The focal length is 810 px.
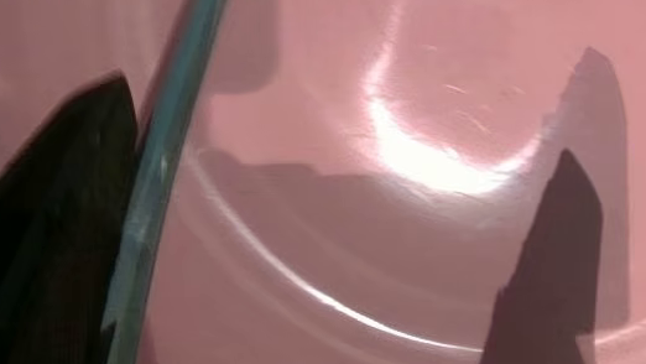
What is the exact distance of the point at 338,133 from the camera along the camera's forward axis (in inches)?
5.93

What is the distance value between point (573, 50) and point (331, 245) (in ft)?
0.21

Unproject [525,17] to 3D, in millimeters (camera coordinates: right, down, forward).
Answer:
(40, -33, 160)

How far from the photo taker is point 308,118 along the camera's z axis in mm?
150

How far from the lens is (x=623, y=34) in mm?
163

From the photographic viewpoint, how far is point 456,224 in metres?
0.15

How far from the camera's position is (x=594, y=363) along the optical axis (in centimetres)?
15.1

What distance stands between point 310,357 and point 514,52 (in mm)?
71

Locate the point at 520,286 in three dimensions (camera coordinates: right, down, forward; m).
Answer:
(0.037, 0.020, 0.152)

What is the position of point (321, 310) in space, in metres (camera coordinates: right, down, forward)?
(-0.001, 0.023, 0.145)

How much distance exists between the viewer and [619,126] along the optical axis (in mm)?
160

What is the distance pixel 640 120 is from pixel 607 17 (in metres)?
0.02

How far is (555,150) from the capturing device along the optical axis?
0.518 feet

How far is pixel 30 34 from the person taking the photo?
13.6cm

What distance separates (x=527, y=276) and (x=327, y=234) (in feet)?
0.13

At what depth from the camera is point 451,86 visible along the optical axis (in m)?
0.16

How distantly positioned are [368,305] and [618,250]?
0.05 metres
